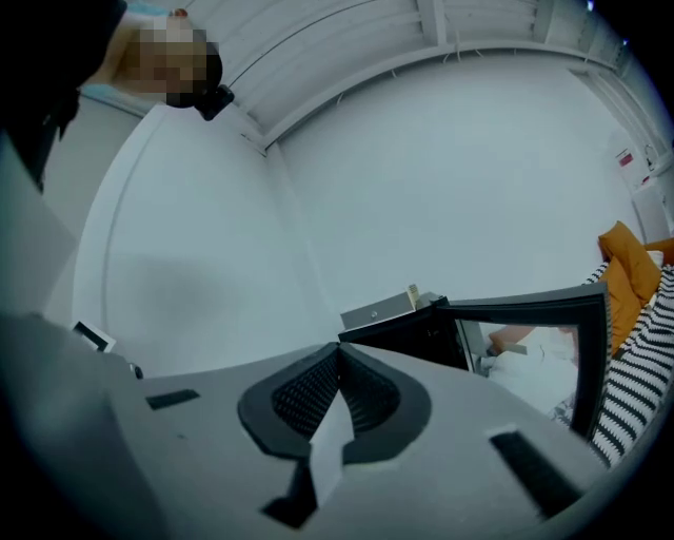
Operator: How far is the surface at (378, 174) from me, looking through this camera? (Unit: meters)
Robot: around 0.87 meters
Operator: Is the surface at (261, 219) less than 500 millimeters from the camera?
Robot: no
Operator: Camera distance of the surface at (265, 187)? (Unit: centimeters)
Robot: around 112 centimeters
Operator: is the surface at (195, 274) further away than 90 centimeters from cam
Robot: no
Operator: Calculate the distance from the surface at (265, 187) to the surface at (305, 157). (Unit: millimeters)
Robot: around 399 millimeters
